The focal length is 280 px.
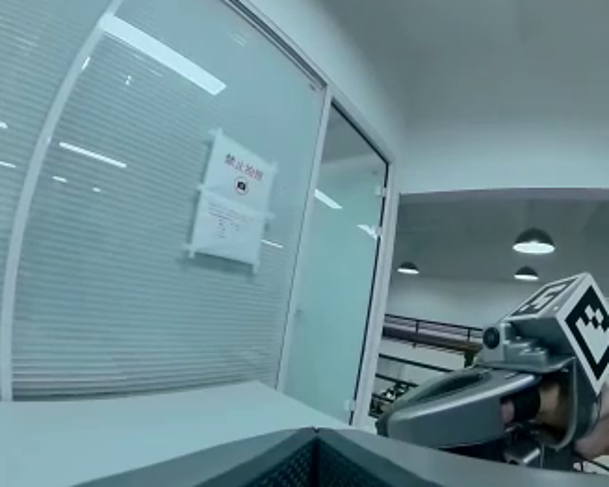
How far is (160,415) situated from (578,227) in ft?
20.544

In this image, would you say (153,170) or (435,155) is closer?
(153,170)

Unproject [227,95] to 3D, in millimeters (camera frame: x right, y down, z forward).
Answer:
(-309, -597, 1071)

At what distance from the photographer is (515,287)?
5010 millimetres

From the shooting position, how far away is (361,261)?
194.5 centimetres

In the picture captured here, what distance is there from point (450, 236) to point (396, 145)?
3629 millimetres

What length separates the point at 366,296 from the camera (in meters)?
2.006

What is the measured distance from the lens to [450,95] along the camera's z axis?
7.186 ft

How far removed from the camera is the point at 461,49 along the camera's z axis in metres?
2.165

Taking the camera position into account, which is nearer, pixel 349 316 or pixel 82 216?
pixel 82 216

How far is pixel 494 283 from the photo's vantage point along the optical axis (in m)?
5.266

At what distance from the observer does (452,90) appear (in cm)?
220.0

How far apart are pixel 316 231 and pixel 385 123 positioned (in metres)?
1.151

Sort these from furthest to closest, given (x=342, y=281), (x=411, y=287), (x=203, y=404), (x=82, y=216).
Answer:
(x=411, y=287) > (x=342, y=281) > (x=203, y=404) > (x=82, y=216)

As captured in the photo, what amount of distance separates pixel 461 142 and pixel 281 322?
6.438ft

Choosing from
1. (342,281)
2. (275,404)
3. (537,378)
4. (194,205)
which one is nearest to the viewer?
(537,378)

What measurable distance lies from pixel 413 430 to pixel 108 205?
93.0 centimetres

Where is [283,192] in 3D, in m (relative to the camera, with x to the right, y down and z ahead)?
(-0.099, -0.237, 1.298)

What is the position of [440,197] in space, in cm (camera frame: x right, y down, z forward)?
(107.1, -38.2, 208.6)

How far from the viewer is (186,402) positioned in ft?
2.536

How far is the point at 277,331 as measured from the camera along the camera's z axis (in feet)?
4.137

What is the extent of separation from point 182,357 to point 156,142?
74.6cm
